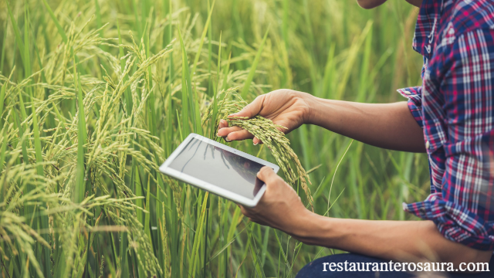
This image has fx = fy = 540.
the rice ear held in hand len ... 30 cm.
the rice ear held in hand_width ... 4 cm.
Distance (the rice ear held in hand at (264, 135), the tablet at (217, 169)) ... 11 cm.
